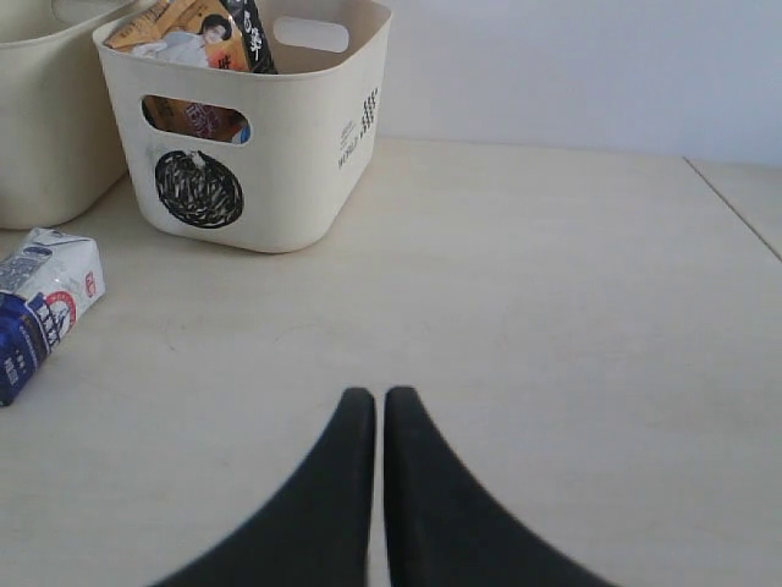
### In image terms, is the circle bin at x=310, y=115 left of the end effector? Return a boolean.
True

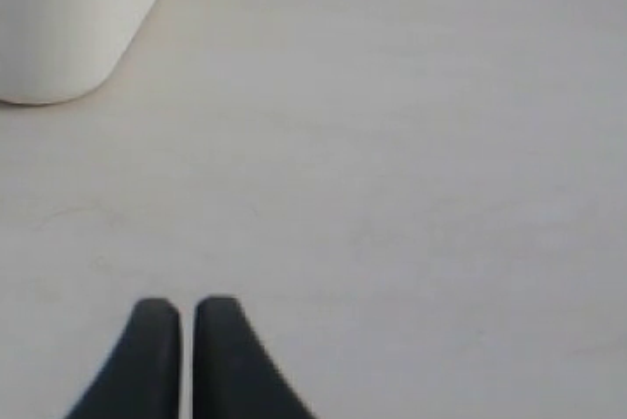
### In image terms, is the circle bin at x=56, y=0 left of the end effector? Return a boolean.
True

